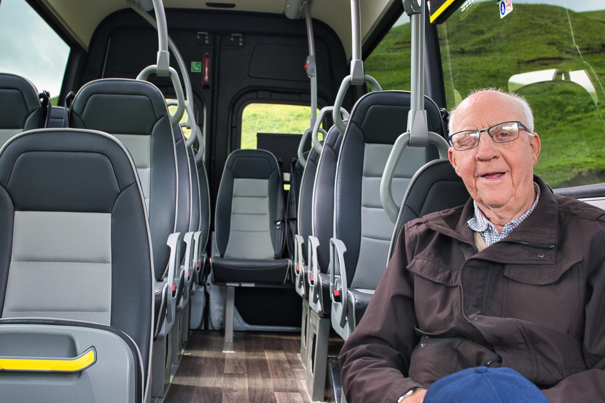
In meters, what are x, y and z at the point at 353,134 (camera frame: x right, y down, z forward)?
(0.24, -0.32, 2.58)

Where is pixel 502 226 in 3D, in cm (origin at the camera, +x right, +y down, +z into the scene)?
(50, 6, 137)

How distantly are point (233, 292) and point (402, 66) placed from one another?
2108 mm

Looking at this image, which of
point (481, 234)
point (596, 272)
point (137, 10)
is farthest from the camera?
point (137, 10)

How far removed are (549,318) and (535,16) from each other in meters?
1.70

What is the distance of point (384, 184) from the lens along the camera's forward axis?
171 centimetres

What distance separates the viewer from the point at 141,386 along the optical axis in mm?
1222

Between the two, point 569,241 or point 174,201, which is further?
point 174,201

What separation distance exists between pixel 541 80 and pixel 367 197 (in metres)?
0.91

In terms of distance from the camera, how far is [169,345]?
3.01 metres

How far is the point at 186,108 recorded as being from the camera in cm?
292

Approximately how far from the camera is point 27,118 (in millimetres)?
2504

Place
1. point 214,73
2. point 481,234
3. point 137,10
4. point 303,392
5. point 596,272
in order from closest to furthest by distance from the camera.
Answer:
1. point 596,272
2. point 481,234
3. point 303,392
4. point 137,10
5. point 214,73

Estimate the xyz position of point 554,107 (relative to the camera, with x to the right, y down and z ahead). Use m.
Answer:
(1.02, -0.38, 2.24)

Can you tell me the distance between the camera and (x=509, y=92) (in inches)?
95.9

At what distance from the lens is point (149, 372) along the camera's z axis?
55.0 inches

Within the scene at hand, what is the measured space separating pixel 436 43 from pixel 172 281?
7.51 ft

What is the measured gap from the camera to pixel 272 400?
9.53 feet

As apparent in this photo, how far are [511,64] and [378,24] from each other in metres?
1.94

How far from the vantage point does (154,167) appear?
8.59ft

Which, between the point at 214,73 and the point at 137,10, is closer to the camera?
the point at 137,10

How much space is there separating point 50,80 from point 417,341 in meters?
4.26

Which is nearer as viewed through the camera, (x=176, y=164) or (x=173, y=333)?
(x=176, y=164)
